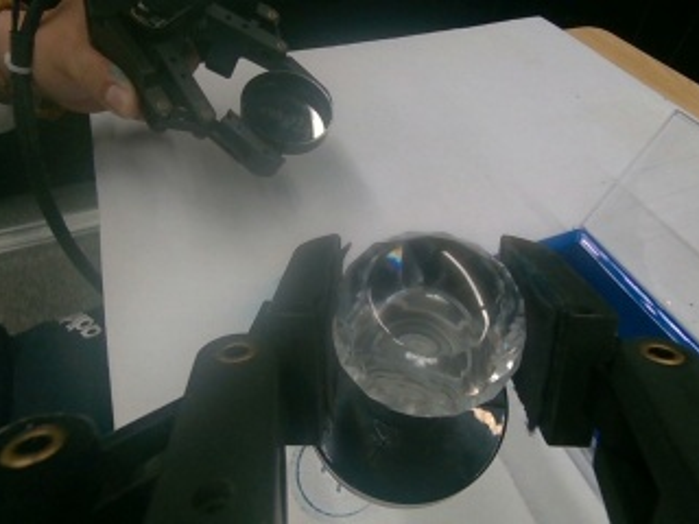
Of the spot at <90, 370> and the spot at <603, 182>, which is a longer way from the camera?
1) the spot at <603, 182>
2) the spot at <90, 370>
1
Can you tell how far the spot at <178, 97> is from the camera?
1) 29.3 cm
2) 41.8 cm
1
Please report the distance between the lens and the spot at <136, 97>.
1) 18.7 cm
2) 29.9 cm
2
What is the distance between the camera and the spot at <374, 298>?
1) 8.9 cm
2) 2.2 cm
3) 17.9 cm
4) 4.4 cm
1
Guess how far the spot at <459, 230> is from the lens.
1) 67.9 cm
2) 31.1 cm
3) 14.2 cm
2
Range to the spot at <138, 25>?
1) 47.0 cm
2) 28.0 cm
2
